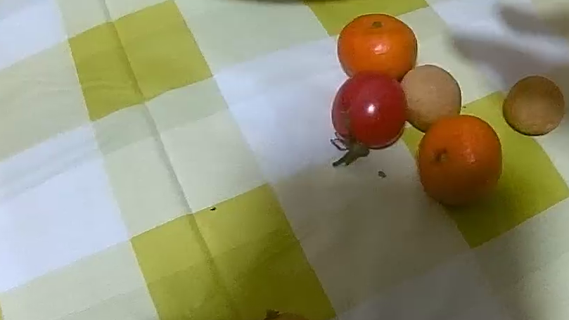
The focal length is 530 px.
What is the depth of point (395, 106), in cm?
19.4
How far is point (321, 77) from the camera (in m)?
0.221
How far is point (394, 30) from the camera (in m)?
0.202
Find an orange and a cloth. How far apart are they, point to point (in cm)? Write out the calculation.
Orange: at (459, 151), depth ≈ 17.8 cm
Cloth: at (107, 174), depth ≈ 20.0 cm
Gap across the image ≈ 13.2 cm
Depth gap = 20.0 − 17.8 = 2.2 cm
Distance = √(gap across the image² + depth gap²) = √(13.2² + 2.2²) = 13.4 cm
